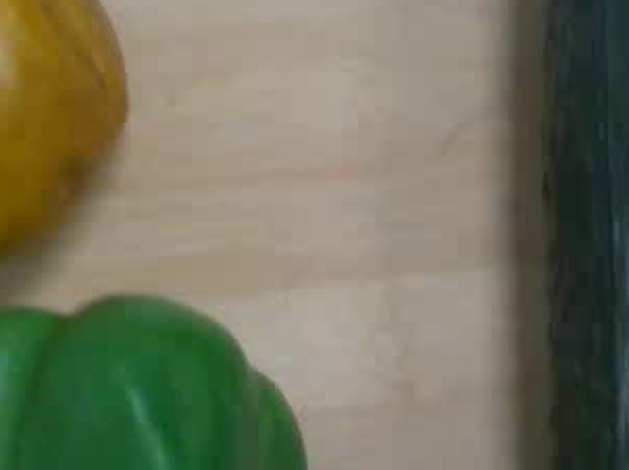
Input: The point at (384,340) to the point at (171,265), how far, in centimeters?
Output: 4.7 centimeters.
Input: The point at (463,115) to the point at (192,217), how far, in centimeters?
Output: 6.1 centimeters.
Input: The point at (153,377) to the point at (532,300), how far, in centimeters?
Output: 9.5 centimeters.
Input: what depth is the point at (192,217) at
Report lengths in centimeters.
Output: 26.4 centimeters.
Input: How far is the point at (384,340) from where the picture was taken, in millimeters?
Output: 251 millimeters.
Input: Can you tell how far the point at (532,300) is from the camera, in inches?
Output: 9.9 inches.
